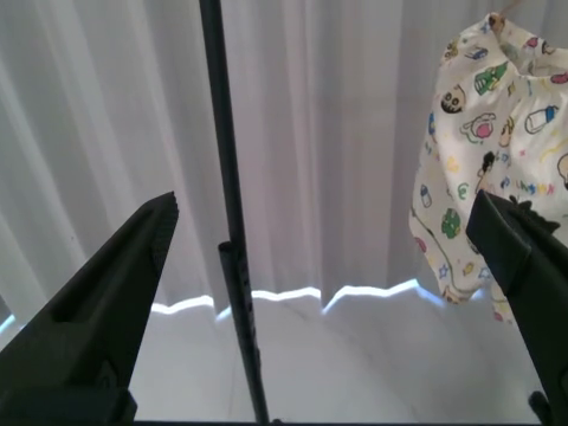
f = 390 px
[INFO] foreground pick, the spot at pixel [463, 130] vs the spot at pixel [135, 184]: The spot at pixel [463, 130].
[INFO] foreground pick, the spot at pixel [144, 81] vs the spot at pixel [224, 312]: The spot at pixel [144, 81].
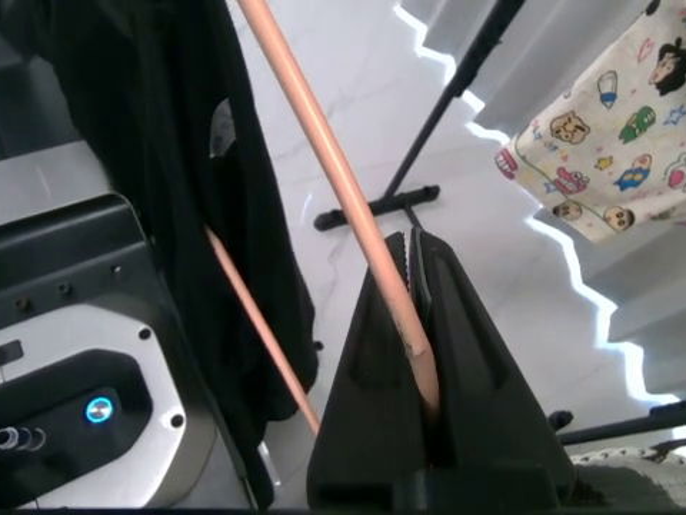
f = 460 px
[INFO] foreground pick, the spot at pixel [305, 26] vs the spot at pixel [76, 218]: The spot at pixel [76, 218].
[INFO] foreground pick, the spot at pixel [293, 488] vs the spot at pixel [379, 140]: The spot at pixel [293, 488].
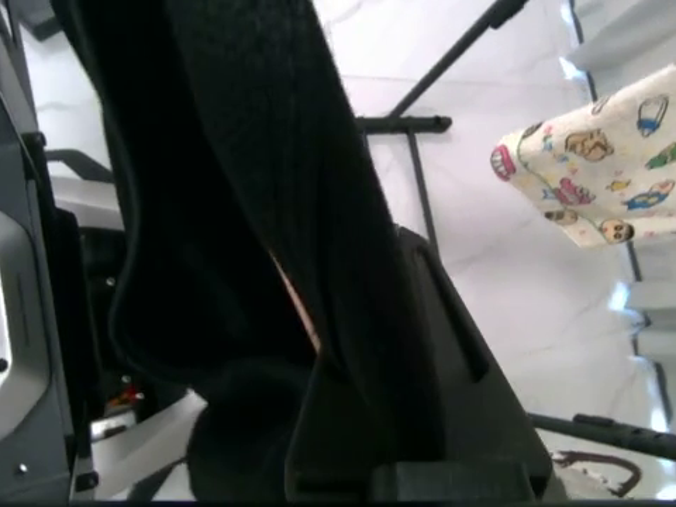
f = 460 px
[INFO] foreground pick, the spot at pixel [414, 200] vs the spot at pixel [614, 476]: The spot at pixel [614, 476].
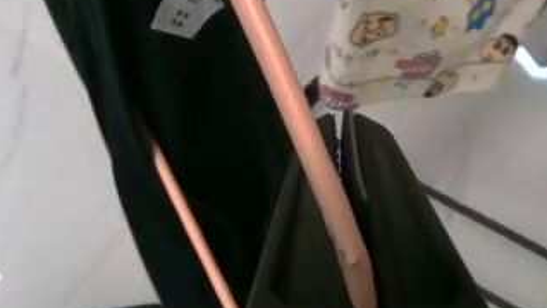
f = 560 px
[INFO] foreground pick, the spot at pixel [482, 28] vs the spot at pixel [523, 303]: The spot at pixel [482, 28].
